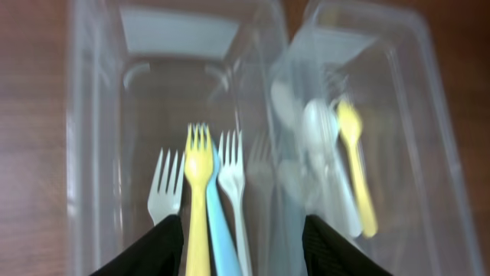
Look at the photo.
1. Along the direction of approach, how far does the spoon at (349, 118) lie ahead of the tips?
Around 20.8 cm forward.
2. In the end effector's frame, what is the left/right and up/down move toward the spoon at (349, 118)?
Move 12.6 cm to the right and 3.7 cm down.
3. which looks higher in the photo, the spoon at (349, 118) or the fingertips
In the photo, the spoon at (349, 118) appears higher than the fingertips.
